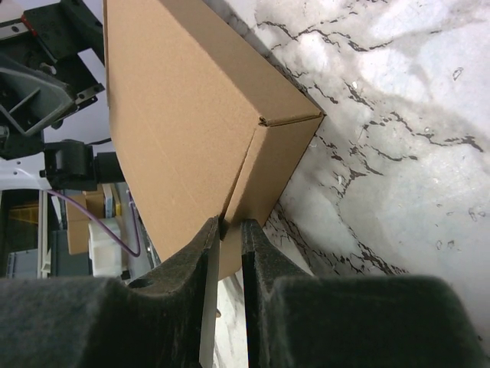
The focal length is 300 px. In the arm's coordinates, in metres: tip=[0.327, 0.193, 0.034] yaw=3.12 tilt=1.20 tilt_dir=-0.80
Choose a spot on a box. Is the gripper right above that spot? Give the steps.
Box: pixel (211, 129)
Going straight down, the gripper lands at: (272, 216)
Error right in the image: about 0.003 m
Error up in the image: about 0.045 m
Image right, in the arm's axes = (cos(yaw), sin(yaw)) = (cos(3.12), sin(3.12)) = (-1.000, 0.022)
Image up, in the arm's axes = (-sin(yaw), cos(yaw)) = (-0.022, -1.000)
Move = error right * image right + error up * image up = 0.003 * (-1.000, 0.022) + 0.045 * (-0.022, -1.000) = (-0.004, -0.045) m
Goal = tip + move = (0.327, 0.193) + (-0.004, -0.045) = (0.323, 0.148) m
Length of the move = sqrt((-0.004)^2 + (-0.045)^2) = 0.045 m
Lined up (within 0.02 m)? 0.045 >= 0.02, so no
